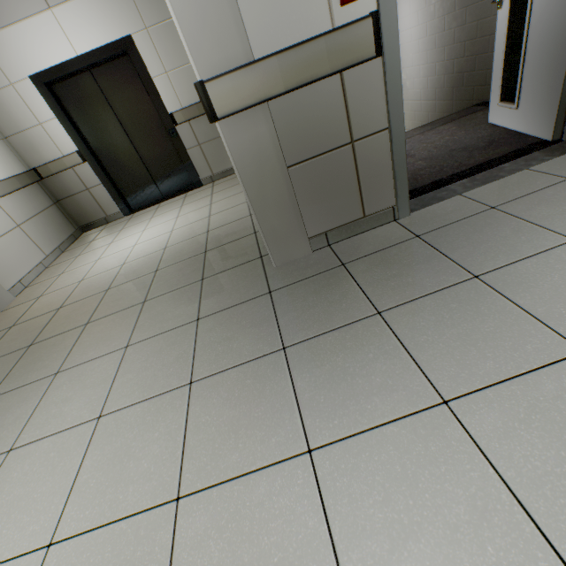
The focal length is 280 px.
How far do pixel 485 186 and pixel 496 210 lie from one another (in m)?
0.38

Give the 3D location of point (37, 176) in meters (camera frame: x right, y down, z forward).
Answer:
(-3.82, -1.66, 4.41)

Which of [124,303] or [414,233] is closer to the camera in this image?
[414,233]

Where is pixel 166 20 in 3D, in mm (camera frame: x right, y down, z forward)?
(-1563, -3523, 3803)

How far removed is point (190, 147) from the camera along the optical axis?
15.2 ft

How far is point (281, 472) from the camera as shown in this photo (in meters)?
0.97

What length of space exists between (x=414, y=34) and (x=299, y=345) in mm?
5490

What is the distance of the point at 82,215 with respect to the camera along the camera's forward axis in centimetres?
490

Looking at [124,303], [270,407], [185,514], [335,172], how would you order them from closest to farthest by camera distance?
[185,514] < [270,407] < [335,172] < [124,303]

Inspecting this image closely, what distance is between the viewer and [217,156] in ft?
15.7

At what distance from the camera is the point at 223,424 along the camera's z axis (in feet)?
3.89

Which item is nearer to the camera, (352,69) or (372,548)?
(372,548)

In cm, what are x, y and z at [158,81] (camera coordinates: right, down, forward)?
(-181, -293, 412)

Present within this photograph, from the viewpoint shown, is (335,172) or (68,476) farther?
(335,172)

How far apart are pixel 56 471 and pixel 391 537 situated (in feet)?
4.60

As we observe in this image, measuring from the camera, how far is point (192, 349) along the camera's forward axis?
162cm

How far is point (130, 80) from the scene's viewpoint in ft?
13.6

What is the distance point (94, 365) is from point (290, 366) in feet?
4.39

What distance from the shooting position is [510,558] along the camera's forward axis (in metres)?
0.67

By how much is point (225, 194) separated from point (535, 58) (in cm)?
338

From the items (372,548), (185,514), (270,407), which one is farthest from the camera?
(270,407)

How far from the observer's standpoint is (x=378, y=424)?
99 centimetres

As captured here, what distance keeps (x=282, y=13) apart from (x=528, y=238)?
166cm
